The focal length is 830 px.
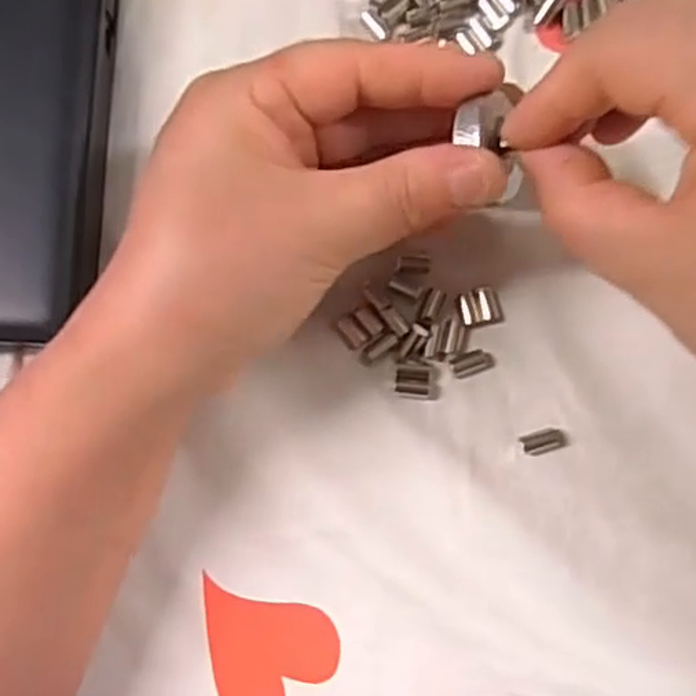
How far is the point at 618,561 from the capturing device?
0.257 m

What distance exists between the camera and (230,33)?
0.293m

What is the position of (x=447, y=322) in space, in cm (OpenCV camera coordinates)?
(3.0, -0.7, 27.0)

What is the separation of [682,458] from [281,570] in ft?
0.414

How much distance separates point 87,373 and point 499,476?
131 millimetres

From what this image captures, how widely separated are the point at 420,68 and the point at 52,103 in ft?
0.400

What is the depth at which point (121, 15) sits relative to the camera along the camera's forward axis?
11.50 inches

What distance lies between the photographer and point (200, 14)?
294mm

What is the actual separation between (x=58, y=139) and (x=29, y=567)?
139mm

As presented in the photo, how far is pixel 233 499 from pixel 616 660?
12.6 cm

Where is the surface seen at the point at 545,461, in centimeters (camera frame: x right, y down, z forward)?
(6.0, 3.6, 26.4)

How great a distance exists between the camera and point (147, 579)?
259 mm

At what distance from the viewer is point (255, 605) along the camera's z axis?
258 mm

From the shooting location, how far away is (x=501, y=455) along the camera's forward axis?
0.866 feet

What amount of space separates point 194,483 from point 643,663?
0.482 feet

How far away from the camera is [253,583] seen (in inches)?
10.16

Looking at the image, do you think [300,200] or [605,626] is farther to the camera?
[605,626]

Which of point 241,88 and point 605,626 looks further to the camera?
point 605,626

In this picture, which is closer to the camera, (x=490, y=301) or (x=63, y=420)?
(x=63, y=420)

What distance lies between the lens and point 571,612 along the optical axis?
254 millimetres

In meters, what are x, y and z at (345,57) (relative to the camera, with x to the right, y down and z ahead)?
(-0.002, -0.073, 0.220)
